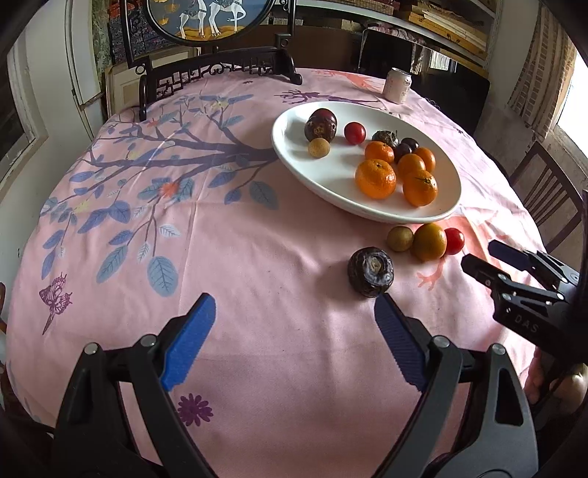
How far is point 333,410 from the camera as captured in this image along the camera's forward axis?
0.12 meters

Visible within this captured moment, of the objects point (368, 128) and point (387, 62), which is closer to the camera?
point (368, 128)

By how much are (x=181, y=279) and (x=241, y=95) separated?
15.30 inches

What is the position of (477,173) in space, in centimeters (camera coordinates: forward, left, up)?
(30.8, -34.1, 11.1)

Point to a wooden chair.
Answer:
(551, 199)

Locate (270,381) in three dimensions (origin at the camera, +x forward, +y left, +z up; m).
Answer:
(0.129, 0.016, -0.101)

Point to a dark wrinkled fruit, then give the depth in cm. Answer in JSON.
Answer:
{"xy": [370, 271], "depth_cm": 16.5}

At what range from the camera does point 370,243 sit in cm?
20.5

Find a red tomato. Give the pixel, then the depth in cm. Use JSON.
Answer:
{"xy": [454, 241], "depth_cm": 19.0}

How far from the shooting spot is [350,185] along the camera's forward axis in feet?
0.79

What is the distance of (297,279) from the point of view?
0.586ft

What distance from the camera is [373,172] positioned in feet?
0.68

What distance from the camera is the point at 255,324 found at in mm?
154

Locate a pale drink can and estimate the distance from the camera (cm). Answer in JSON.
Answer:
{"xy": [398, 85], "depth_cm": 42.7}

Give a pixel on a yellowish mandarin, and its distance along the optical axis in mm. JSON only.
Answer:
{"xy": [429, 242], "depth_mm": 180}

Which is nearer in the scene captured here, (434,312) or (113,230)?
(434,312)

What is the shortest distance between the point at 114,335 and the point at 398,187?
33.1 centimetres

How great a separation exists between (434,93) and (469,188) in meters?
2.08

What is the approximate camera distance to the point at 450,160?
0.26m

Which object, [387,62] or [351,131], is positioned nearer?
[351,131]

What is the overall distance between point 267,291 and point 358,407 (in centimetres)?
11.3

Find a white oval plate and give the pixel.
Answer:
[331, 184]

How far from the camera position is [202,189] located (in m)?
0.23
